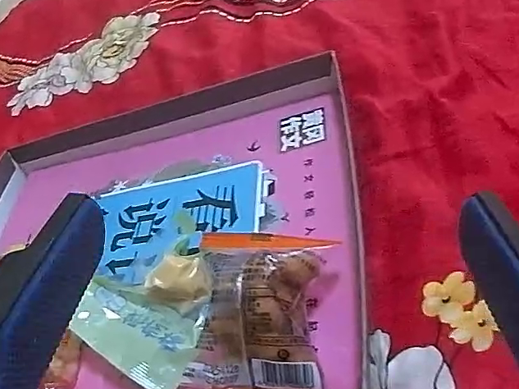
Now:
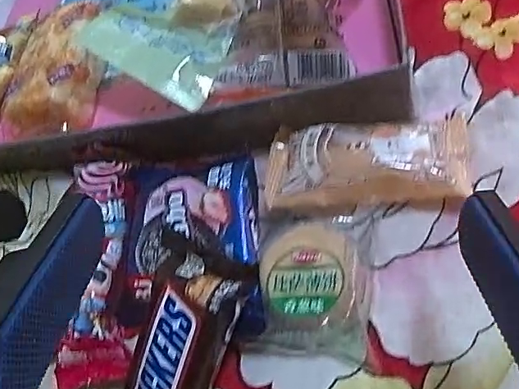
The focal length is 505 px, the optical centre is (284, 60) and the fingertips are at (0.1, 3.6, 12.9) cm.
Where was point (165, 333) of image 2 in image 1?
out of view
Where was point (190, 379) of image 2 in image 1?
out of view
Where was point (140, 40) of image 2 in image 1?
[115, 315]
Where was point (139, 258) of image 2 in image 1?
out of view
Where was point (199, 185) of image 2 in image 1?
out of view
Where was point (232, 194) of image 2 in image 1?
out of view
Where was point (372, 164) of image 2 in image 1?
out of view
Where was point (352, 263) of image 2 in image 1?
out of view
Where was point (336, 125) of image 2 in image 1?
out of view
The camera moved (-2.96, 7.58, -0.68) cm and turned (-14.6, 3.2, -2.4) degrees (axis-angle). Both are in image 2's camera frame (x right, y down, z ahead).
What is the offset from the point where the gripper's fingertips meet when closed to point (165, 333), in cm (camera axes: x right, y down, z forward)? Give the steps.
In image 1: out of view, so can't triangulate
Depth by eye: about 14.4 cm
Right of the camera: about -3.9 cm
Down from the camera: about 8.9 cm
Offset = (right, down, depth) - fingertips = (-3.9, 8.9, 14.4) - (0.1, 3.6, 12.9) = (-4.0, 5.3, 1.5) cm
If I closed now, would that point be between the fingertips? no
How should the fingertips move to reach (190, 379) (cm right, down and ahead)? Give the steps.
In image 1: out of view, so can't triangulate
Depth by eye: about 13.7 cm
Right of the camera: about -3.0 cm
Down from the camera: about 10.3 cm
Offset = (right, down, depth) - fingertips = (-3.0, 10.3, 13.7) - (0.1, 3.6, 12.9) = (-3.1, 6.7, 0.8) cm
If I closed now, would that point be between the fingertips? no
